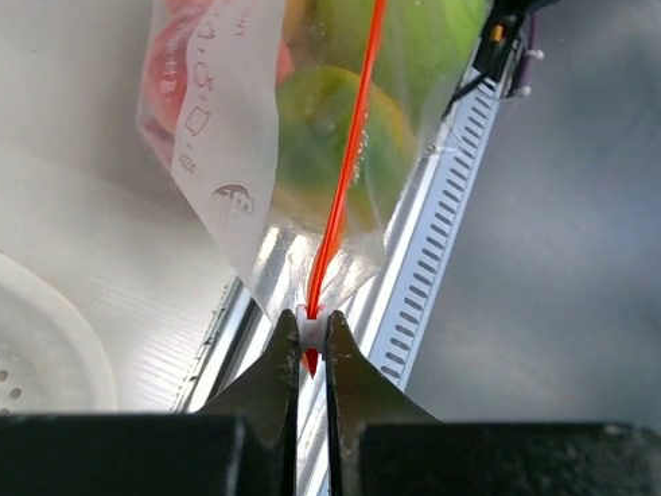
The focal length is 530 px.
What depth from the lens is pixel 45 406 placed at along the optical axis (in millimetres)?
286

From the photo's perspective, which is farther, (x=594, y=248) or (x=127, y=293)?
(x=594, y=248)

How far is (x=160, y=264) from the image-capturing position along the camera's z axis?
335 millimetres

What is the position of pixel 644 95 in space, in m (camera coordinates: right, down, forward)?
(0.353, -0.172, 0.597)

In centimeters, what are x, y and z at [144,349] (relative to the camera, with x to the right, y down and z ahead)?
(-11.5, 6.3, 32.3)

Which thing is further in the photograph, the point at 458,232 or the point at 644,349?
the point at 644,349

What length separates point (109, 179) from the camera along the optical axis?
0.33 m

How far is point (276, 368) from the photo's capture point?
101mm

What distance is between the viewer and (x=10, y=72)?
31.1 centimetres

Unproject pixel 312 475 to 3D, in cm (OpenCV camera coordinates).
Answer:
(-0.3, 4.3, 9.9)

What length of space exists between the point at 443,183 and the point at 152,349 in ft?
0.88

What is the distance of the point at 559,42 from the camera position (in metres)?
0.54

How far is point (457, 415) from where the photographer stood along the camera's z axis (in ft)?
1.37

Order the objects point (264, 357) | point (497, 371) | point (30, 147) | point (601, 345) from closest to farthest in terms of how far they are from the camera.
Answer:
point (264, 357), point (30, 147), point (497, 371), point (601, 345)

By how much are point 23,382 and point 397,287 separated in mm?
260

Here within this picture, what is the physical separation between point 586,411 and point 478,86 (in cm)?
31.5

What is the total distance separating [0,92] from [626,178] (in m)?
0.57

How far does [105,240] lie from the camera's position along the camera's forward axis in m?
0.32

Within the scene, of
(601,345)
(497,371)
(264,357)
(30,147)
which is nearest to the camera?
(264,357)

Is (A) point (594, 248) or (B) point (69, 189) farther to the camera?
(A) point (594, 248)

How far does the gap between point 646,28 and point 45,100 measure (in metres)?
0.64

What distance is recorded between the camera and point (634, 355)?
527 millimetres

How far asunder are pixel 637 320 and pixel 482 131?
25.8 cm
